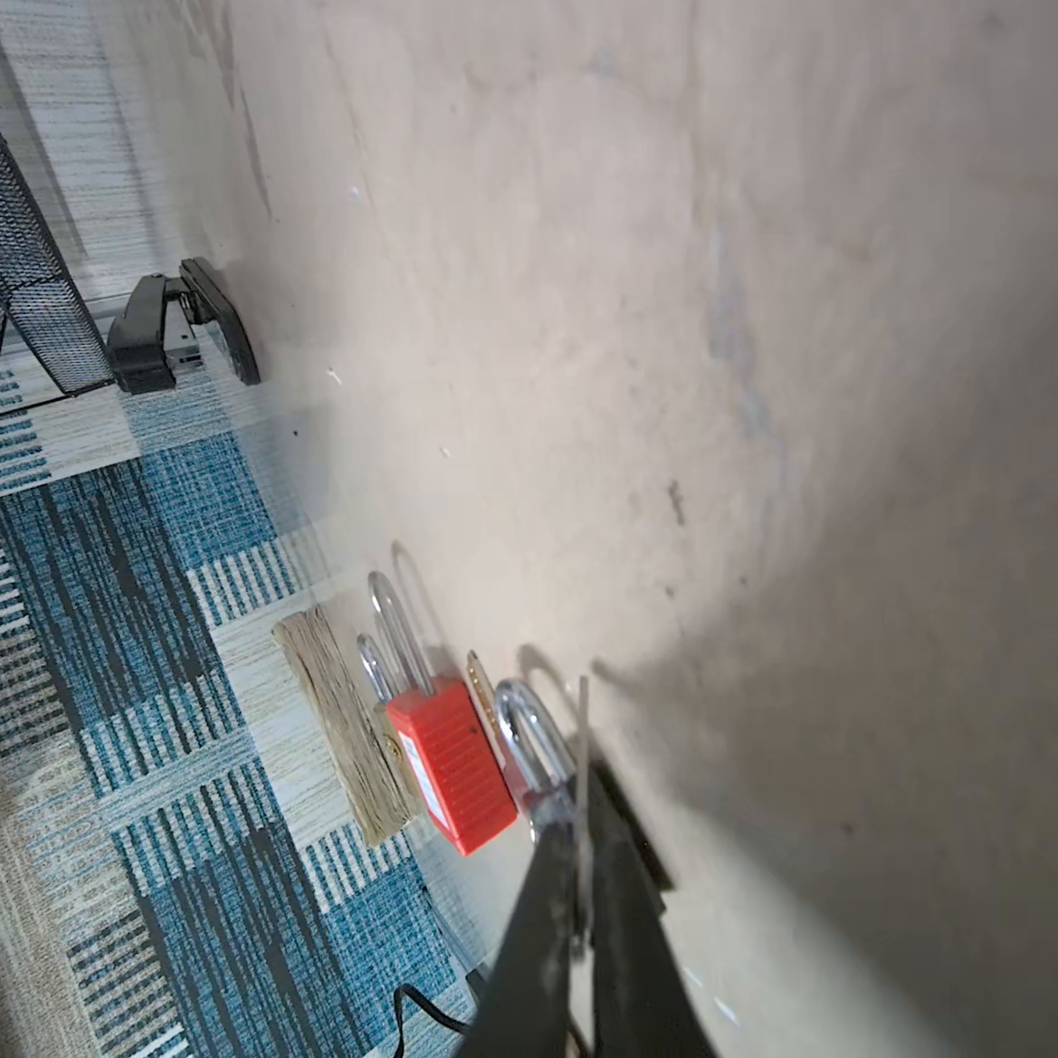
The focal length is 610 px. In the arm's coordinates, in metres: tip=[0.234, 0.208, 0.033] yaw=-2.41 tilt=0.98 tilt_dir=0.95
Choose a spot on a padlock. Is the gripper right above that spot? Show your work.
Padlock: pixel (433, 716)
Where the gripper would land: (670, 786)
Error right in the image: about -0.084 m
Error up in the image: about -0.066 m (measured parallel to the ground, though from here the point appears above the landing spot)
Image right, in the arm's axes = (cos(yaw), sin(yaw)) = (cos(-2.41), sin(-2.41)) = (-0.744, -0.668)
Image up, in the arm's axes = (-sin(yaw), cos(yaw)) = (0.668, -0.744)
Move = error right * image right + error up * image up = -0.084 * (-0.744, -0.668) + (-0.066) * (0.668, -0.744) = (0.018, 0.105) m
Target = tip + move = (0.234, 0.208) + (0.018, 0.105) = (0.252, 0.313) m
Length of the move = sqrt(0.018^2 + 0.105^2) = 0.107 m
Lined up (within 0.02 m)? 0.107 >= 0.02, so no
